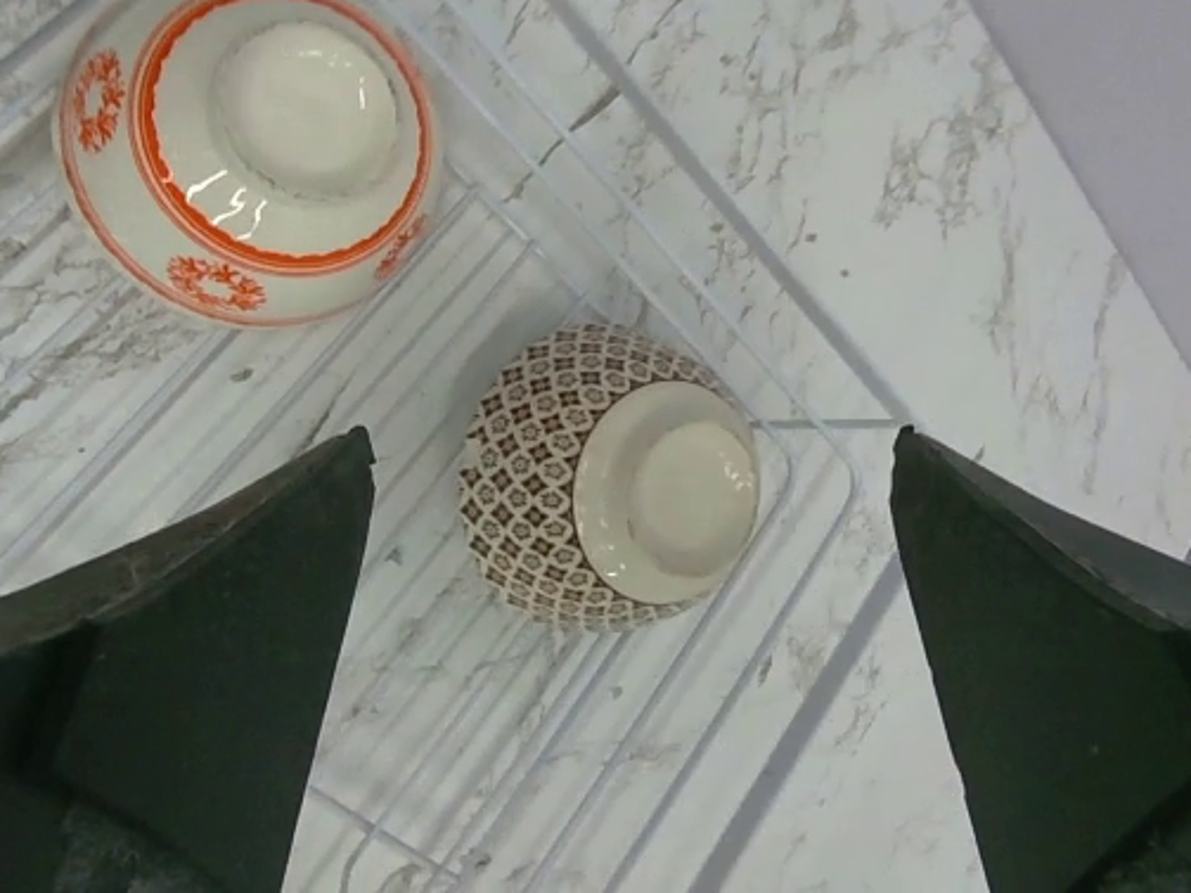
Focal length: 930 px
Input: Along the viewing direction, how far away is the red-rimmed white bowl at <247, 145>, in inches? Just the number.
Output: 9.3
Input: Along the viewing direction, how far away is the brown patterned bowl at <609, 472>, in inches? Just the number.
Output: 11.6
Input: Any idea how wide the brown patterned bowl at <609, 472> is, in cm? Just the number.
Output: 10.1
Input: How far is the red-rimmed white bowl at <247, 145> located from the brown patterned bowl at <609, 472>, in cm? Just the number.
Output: 14.2
